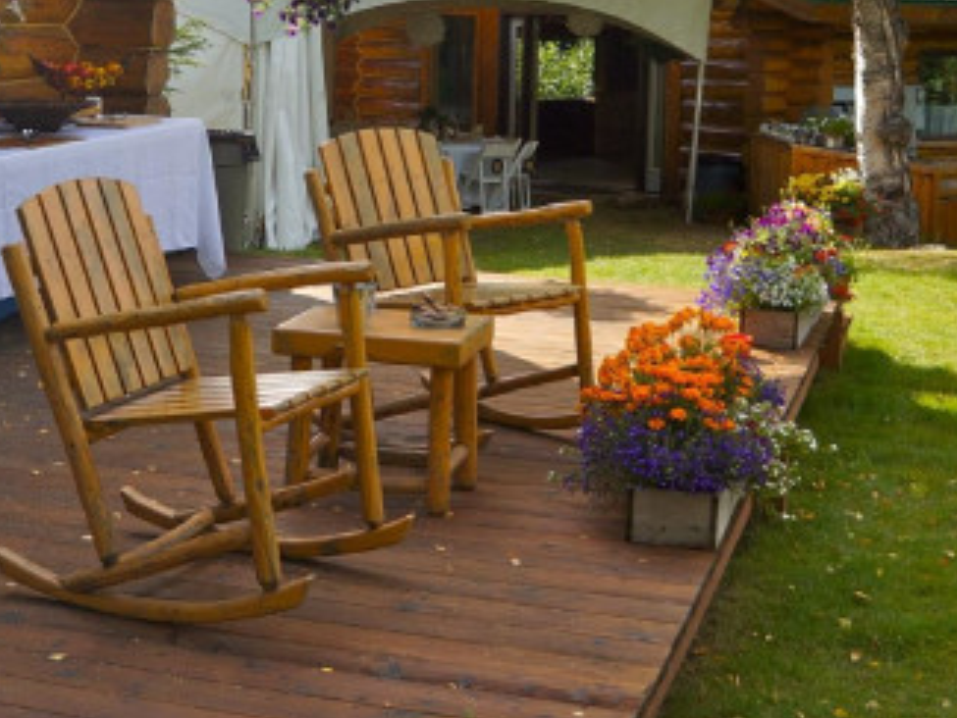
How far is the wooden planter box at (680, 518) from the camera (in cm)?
387.5
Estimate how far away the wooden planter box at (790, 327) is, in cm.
614.5
